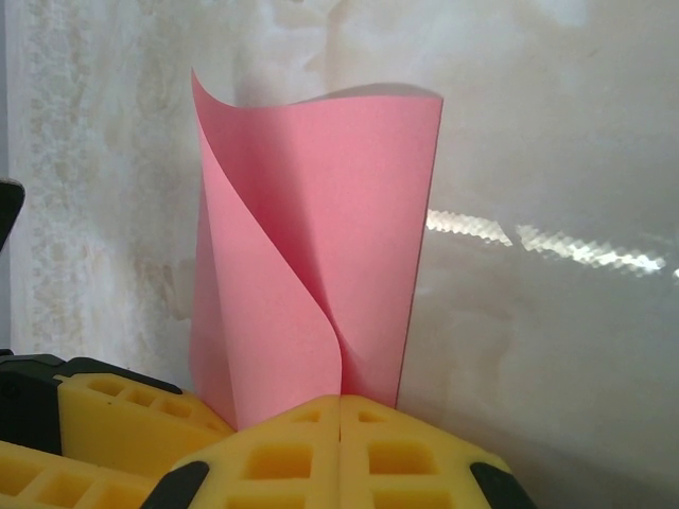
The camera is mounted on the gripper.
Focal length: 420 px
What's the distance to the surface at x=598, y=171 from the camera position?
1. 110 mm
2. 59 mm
2.
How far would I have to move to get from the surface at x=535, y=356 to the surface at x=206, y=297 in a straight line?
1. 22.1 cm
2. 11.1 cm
2.
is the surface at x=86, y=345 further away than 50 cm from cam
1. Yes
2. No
2.
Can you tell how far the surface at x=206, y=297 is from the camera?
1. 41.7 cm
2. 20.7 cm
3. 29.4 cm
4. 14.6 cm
4.
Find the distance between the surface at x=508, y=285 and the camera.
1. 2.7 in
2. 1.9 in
1.
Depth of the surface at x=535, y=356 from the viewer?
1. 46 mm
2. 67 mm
2.
